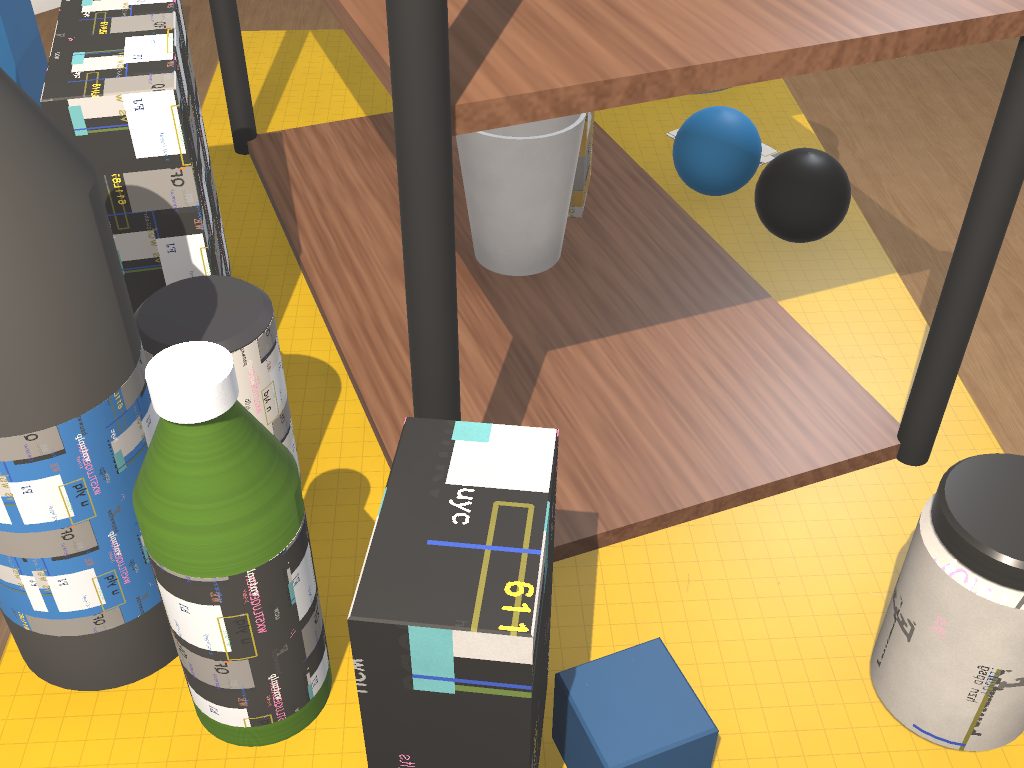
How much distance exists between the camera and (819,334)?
2.321 feet

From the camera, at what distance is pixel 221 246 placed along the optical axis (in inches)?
27.15

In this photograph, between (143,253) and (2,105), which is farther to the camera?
(143,253)

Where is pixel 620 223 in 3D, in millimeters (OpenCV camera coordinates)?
(78, -116, 790)

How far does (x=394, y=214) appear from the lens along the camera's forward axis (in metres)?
0.798

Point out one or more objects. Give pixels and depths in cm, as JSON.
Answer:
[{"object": "cup", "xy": [520, 191], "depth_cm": 68.7}, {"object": "ball", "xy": [802, 195], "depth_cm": 74.7}]

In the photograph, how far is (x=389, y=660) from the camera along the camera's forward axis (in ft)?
1.137

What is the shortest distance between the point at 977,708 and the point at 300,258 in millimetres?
503

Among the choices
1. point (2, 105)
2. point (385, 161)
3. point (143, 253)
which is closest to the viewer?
point (2, 105)

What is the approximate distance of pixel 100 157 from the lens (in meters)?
0.524

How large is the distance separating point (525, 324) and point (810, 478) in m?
0.203

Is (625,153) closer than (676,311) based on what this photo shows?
No

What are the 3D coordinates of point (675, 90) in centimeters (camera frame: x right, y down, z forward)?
(6.1, -11.0, 41.1)

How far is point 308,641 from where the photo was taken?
0.456 metres

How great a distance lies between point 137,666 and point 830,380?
0.414 m

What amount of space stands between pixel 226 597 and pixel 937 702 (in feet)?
0.964

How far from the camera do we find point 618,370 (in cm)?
65.9

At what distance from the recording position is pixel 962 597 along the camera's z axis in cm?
42.1
